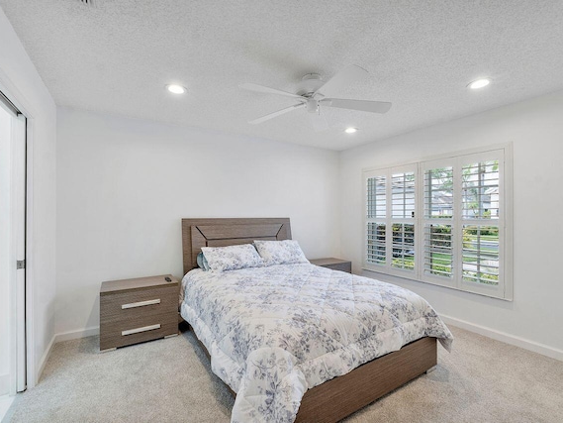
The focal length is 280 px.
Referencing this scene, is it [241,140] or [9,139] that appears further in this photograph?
[241,140]

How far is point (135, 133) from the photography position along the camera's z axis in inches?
134

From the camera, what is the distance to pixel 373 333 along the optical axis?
1985 mm

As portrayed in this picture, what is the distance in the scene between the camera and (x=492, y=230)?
3008 millimetres

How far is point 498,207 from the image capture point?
9.76 feet

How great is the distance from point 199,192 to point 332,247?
2.52 m

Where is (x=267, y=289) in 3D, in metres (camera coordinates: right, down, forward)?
(-0.12, 0.69, 2.50)

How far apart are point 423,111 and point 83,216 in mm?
3939

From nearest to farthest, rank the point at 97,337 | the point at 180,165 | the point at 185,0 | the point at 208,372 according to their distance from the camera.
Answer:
the point at 185,0 → the point at 208,372 → the point at 97,337 → the point at 180,165

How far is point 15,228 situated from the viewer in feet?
7.00

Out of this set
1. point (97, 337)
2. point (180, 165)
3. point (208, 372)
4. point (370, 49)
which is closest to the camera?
point (370, 49)

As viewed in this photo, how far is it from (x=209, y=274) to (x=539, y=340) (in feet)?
11.1

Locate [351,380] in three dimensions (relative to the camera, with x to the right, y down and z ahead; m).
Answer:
(0.46, 1.10, 1.82)

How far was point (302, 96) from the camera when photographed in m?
2.36

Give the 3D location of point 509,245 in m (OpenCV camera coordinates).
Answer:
(2.36, 0.35, 2.89)

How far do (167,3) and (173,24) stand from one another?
17cm

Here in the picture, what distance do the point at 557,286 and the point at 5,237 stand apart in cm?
468

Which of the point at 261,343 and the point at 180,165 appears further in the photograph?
the point at 180,165

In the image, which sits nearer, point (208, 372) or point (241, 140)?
point (208, 372)

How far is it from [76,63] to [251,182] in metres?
2.41

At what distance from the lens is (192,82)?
2494mm

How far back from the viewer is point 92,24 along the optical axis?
1.77 meters

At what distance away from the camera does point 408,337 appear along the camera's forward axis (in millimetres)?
2140
